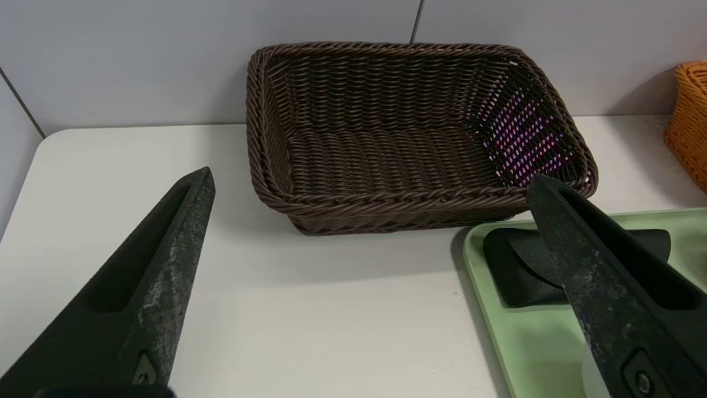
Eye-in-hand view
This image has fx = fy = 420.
Operator: Is the distance from the camera to point (247, 383) smaller than the distance from the camera to point (662, 331)? (yes/no)
Robot: No.
Operator: Need depth of the green tray at (527, 345) from the camera. Use a full sentence.
Robot: From where the picture was taken, the green tray at (527, 345) is about 0.369 m away.
Operator: Find the distance between point (213, 157) and the camera. Use a full sentence.
Robot: Point (213, 157) appears at a camera distance of 0.460 m.
Operator: quick check: point (567, 216) or point (366, 32) closer to cam? Use a full sentence.
Robot: Checking point (567, 216) against point (366, 32), the one with less depth is point (567, 216).
Operator: How far does point (428, 378) lie from the point of view of this shot? Use a full sentence.
Robot: The depth of point (428, 378) is 0.346 m.
